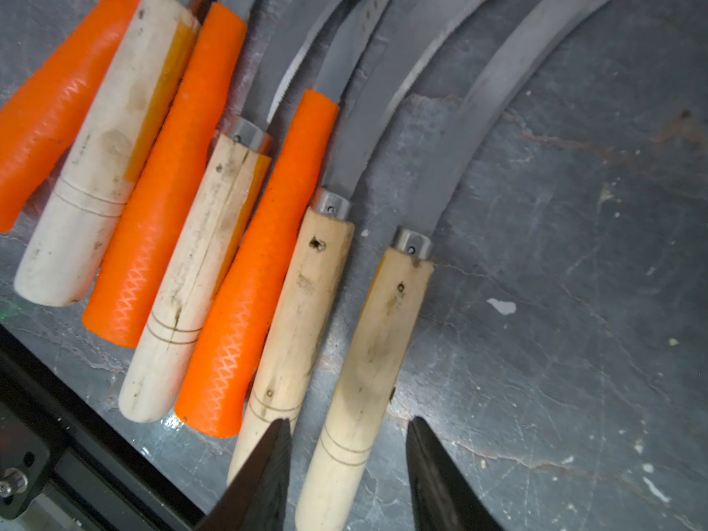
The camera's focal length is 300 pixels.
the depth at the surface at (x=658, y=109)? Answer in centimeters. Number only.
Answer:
11
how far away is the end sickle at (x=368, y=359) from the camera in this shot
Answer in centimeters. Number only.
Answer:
12
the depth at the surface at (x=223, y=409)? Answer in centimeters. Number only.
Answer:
13
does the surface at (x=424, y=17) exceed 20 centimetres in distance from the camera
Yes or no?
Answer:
No.
